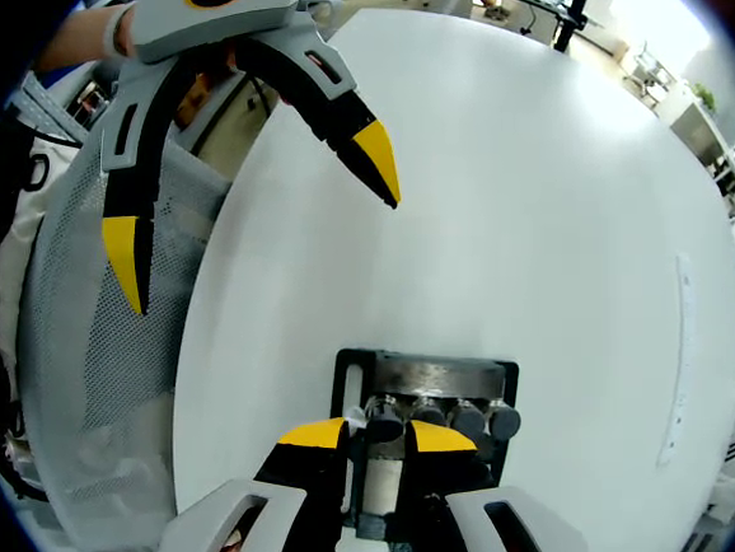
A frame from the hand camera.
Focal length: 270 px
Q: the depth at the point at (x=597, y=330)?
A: Estimated at 7.0 inches.
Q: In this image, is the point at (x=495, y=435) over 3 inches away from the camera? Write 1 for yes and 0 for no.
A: 1
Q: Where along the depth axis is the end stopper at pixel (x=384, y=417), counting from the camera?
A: I'd estimate 4.5 inches.
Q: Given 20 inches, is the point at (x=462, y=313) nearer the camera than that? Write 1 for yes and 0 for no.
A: 1
